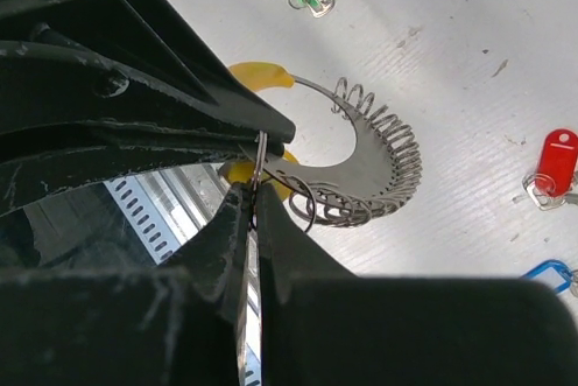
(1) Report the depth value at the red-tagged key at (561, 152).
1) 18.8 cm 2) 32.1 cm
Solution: 2)
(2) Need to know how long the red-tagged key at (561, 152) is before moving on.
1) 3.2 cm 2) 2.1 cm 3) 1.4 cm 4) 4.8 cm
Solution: 4)
